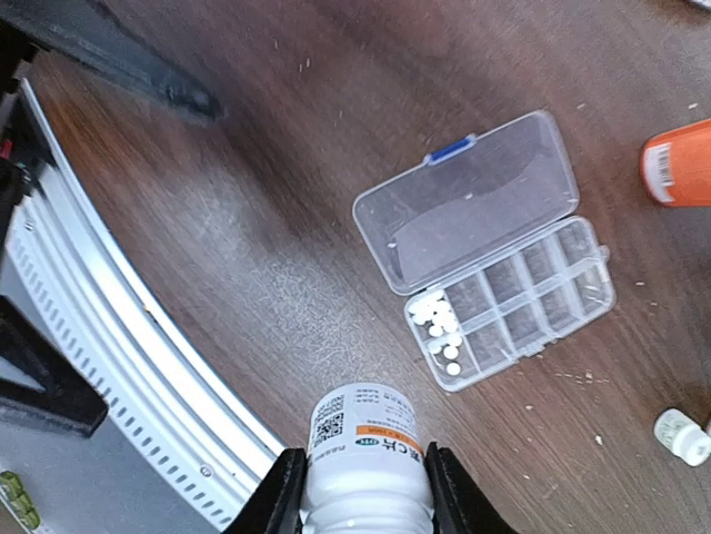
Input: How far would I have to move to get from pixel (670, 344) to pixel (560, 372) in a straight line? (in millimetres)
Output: Estimated: 102 mm.
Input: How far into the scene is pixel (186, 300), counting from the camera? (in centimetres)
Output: The depth is 25.0 cm.
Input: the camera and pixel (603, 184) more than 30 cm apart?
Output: No
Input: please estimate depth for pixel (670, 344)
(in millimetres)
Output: Somewhere near 219 mm.
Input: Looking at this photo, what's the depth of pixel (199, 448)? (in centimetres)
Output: Close to 26.2 cm.
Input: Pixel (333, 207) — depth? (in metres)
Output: Maybe 0.233 m.
